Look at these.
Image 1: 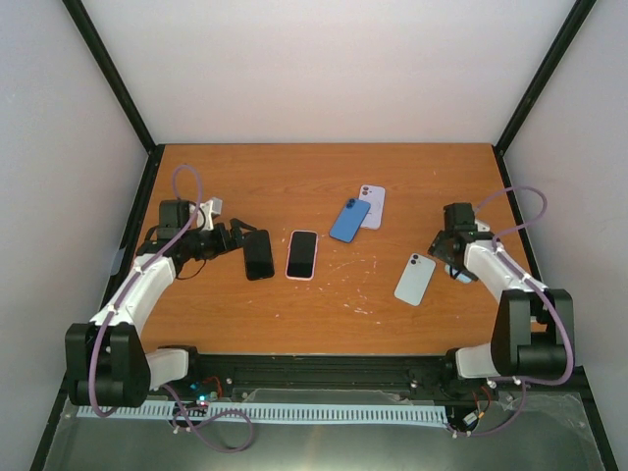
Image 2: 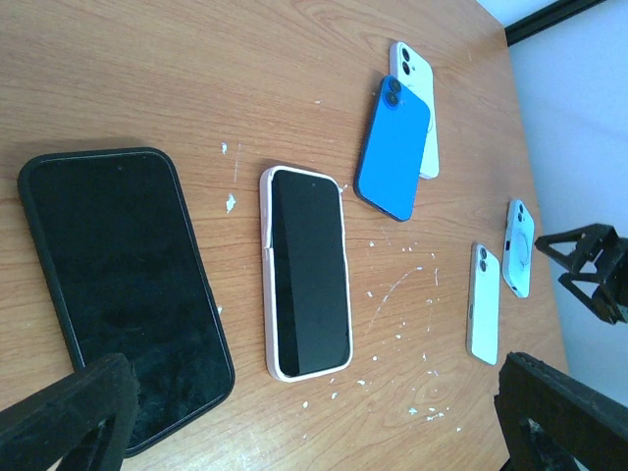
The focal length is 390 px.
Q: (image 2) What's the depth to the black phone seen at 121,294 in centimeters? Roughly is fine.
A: The black phone seen at 121,294 appears at a camera distance of 19 cm.
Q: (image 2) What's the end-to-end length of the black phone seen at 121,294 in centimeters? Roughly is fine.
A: The real-world length of the black phone seen at 121,294 comes to approximately 15 cm.
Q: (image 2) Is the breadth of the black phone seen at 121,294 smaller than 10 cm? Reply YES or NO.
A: YES
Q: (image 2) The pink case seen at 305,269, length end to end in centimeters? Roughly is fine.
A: Along its longest axis, the pink case seen at 305,269 measures 15 cm.
